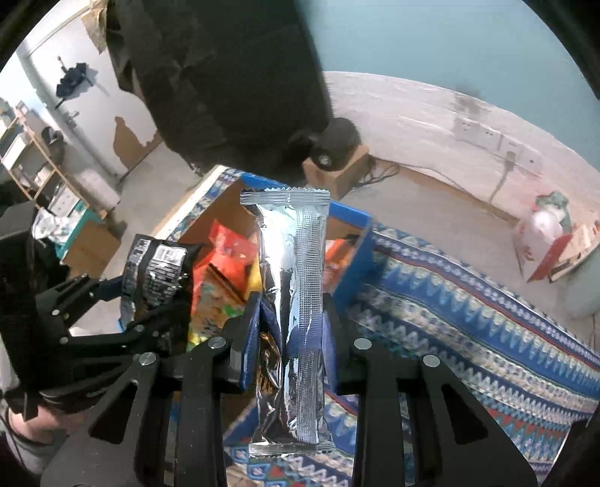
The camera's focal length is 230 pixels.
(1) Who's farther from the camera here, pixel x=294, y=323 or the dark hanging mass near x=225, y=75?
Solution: dark hanging mass near x=225, y=75
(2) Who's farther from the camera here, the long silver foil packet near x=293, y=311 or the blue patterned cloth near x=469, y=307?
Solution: blue patterned cloth
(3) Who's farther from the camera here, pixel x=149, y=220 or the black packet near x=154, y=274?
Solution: pixel x=149, y=220
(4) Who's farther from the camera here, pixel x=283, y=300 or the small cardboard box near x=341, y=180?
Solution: small cardboard box near x=341, y=180
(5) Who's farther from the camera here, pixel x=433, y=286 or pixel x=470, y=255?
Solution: pixel x=470, y=255
